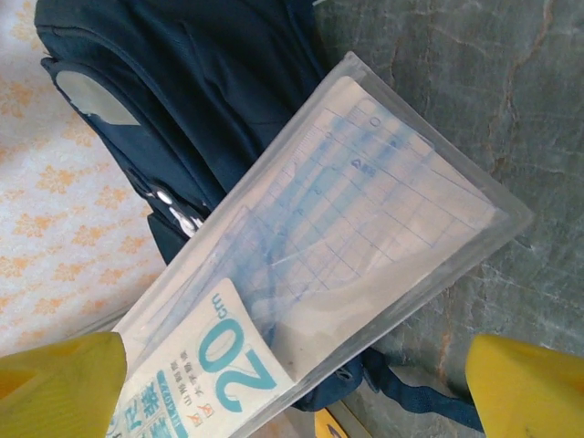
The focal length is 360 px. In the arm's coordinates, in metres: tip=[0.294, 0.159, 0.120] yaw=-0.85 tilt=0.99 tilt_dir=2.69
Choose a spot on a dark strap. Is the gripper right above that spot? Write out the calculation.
Dark strap: pixel (416, 399)
Going straight down, the gripper lands at: (387, 287)
Offset right in the picture ≈ 0.014 m
Offset up in the picture ≈ -0.156 m
Picture right, in the arm's axes = (cos(yaw), sin(yaw)) = (cos(-0.85), sin(-0.85)) = (0.660, -0.751)
Picture up, in the arm's axes = (-sin(yaw), cos(yaw)) = (0.751, 0.660)
Move = offset right × picture right + offset up × picture up = 0.014 × (0.660, -0.751) + (-0.156) × (0.751, 0.660) = (-0.108, -0.113) m
Goal = tip + move = (0.294, 0.159) + (-0.108, -0.113) = (0.186, 0.046) m
Length of the move = √((-0.108)² + (-0.113)²) = 0.156 m
Lined up (within 0.02 m)? 0.156 ≥ 0.02, so no
